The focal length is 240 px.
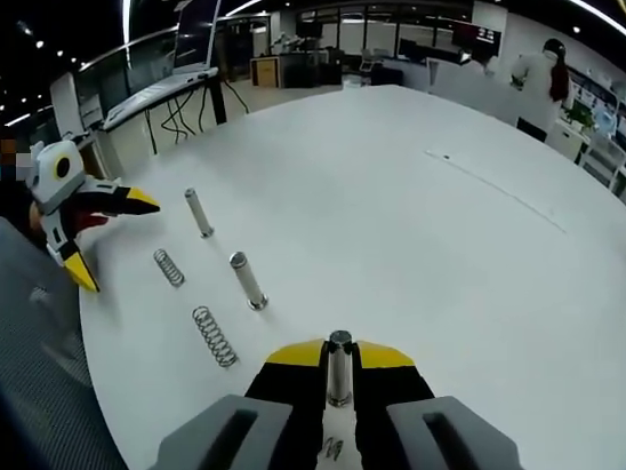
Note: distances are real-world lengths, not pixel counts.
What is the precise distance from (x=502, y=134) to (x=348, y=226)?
65.2cm

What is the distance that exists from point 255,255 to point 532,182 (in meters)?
0.514

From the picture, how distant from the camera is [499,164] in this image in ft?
1.201

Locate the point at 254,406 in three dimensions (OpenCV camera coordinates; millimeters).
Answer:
(-18, 48, 55)

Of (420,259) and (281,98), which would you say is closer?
(420,259)

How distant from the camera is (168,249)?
0.244 meters

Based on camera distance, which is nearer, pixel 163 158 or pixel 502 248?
pixel 502 248

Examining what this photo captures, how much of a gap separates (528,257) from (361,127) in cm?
39.8

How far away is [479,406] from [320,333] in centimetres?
13.9

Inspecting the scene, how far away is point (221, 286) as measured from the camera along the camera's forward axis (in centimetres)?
20.8

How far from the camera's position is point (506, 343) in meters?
0.142

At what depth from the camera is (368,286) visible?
0.657 feet

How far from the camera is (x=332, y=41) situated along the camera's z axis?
4302 mm

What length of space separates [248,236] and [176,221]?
0.374 feet

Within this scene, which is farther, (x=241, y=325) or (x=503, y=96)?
(x=503, y=96)

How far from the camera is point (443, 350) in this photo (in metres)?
0.151

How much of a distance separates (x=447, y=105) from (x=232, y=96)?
14.540 ft

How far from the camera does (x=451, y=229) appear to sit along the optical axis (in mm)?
243

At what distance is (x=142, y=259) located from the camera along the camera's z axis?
0.774 feet

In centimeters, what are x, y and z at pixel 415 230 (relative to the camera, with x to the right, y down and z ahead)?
(11.0, -0.5, 24.4)

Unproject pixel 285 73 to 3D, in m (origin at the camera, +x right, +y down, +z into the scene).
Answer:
(-0.611, -3.116, 3.934)

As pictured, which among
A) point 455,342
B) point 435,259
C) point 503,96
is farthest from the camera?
point 503,96

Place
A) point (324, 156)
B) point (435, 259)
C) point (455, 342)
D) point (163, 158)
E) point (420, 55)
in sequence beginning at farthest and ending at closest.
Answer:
point (420, 55)
point (163, 158)
point (324, 156)
point (435, 259)
point (455, 342)
